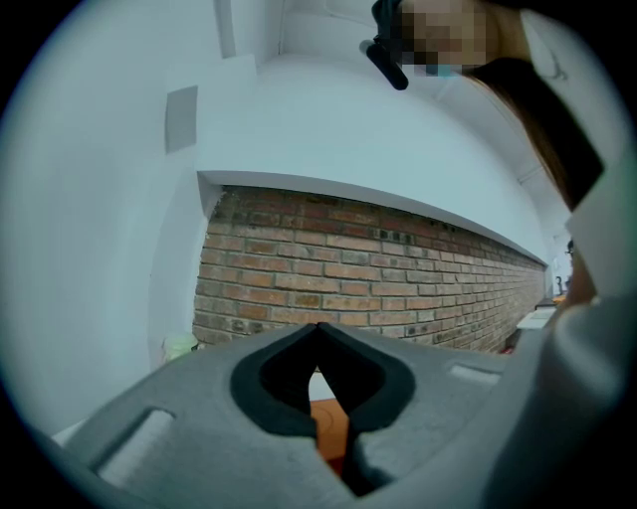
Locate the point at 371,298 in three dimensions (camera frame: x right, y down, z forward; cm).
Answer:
(21.0, 18.5, 55.4)

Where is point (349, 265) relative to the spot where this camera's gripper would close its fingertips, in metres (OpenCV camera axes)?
(0.115, 0.002, 0.461)

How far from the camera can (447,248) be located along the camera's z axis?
0.677 metres

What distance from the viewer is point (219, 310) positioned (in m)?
0.461

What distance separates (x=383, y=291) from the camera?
0.567 m

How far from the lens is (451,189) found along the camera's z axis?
0.589m

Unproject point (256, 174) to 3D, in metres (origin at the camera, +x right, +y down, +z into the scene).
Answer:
(-0.207, -0.260, 0.454)

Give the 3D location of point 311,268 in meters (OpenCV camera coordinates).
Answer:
(-0.025, 0.064, 0.546)

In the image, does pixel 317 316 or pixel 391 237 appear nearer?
pixel 317 316

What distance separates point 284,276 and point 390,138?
79.4cm

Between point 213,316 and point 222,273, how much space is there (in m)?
0.160

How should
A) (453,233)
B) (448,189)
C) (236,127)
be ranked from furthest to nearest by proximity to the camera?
(453,233) > (448,189) > (236,127)

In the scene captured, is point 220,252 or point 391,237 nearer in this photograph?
point 220,252

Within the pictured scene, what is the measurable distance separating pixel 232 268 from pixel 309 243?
29.9cm

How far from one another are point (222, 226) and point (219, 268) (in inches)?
6.62

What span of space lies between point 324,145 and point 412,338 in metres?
0.873

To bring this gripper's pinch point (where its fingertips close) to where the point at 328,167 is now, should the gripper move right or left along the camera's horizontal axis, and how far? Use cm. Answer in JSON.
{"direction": "right", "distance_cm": 3.0}

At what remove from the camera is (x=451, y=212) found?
0.551m

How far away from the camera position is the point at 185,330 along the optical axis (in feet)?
1.285

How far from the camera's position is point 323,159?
48.5cm

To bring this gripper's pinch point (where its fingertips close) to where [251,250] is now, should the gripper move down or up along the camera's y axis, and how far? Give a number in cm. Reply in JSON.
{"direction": "up", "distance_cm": 5.9}

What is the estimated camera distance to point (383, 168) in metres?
0.524

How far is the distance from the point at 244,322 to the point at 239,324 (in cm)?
2.0

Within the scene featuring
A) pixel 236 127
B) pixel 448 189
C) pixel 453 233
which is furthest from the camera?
pixel 453 233

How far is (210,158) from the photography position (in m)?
0.417

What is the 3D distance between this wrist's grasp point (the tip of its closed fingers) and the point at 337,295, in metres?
0.447

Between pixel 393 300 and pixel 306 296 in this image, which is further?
pixel 393 300
